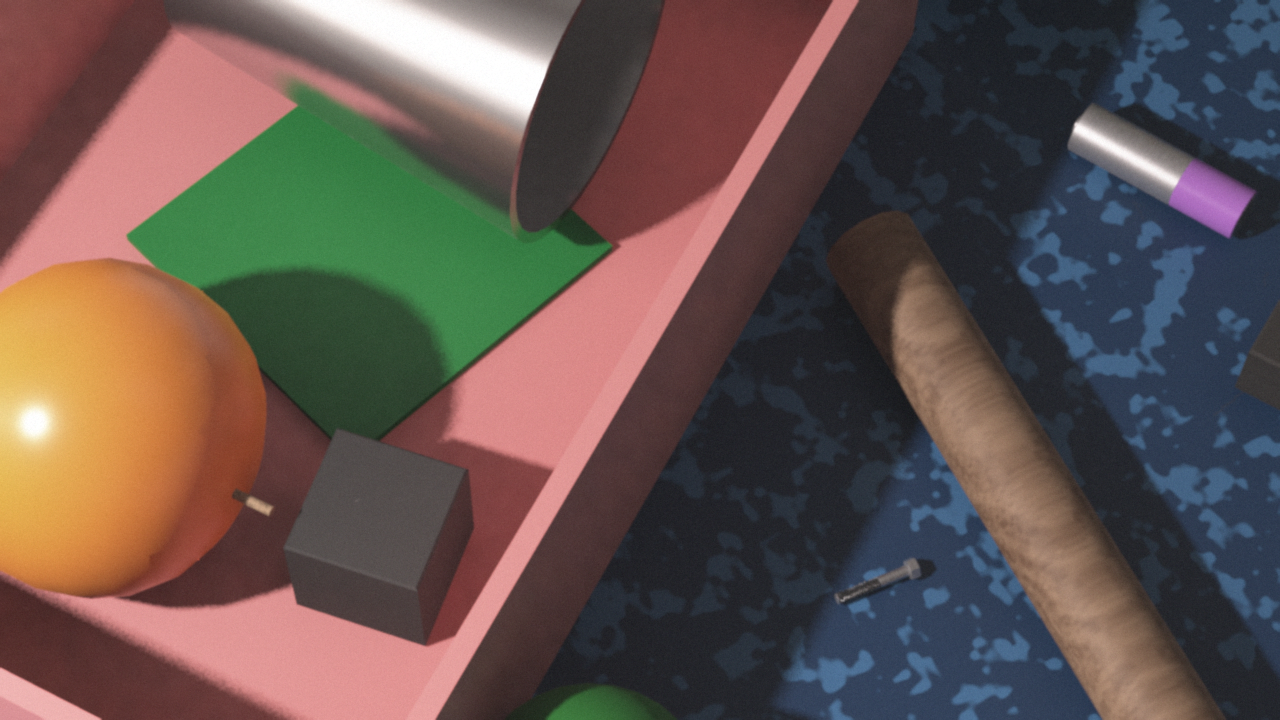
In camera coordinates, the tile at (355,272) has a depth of 74.3 cm.
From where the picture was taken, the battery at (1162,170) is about 75.2 cm away.
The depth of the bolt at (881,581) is 70.4 cm.
